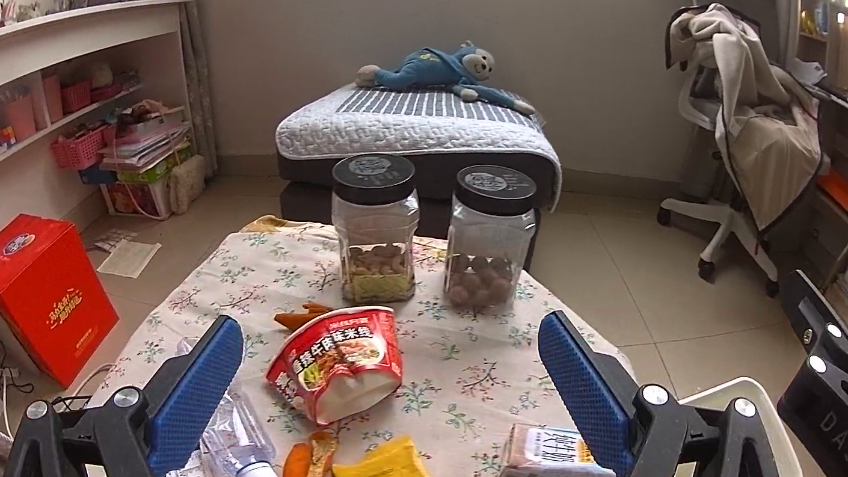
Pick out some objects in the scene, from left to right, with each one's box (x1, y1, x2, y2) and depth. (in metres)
- white plastic bin: [100, 173, 171, 220]; 1.090 m
- red paper cup: [266, 306, 403, 426]; 0.306 m
- clear jar with black lid: [332, 154, 419, 304]; 0.382 m
- blue stuffed toy: [355, 42, 535, 115]; 0.902 m
- clear jar with black lid: [444, 165, 536, 311]; 0.379 m

